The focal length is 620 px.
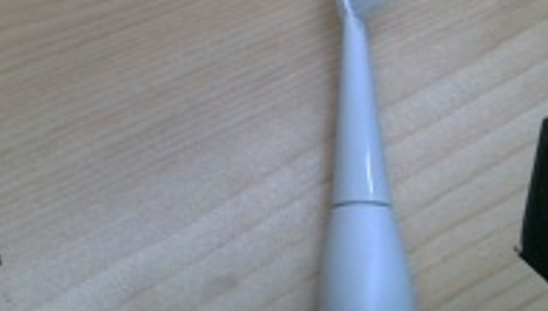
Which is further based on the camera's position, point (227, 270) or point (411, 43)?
point (411, 43)

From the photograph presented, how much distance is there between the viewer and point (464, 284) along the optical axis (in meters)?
0.179

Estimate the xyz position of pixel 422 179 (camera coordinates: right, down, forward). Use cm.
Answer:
(4.2, 0.7, 18.7)

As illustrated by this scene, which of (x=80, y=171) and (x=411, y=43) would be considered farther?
(x=411, y=43)

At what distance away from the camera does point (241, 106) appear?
7.45 inches

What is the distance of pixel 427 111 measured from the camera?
19.3 cm

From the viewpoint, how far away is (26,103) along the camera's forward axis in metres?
0.183

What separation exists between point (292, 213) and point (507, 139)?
0.068 m

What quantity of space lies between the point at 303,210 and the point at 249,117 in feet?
0.106

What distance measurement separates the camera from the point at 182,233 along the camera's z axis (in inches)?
6.94

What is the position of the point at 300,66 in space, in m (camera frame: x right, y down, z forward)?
(0.008, -0.028, 0.194)

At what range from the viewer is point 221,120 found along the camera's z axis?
18.7cm

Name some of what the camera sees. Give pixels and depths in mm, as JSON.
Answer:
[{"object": "white toothbrush", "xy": [362, 241], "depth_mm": 164}]

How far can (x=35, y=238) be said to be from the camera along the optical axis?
0.172 m

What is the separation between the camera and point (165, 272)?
0.566 feet

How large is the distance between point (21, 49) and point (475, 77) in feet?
0.473

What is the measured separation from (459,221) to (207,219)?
7.1 cm
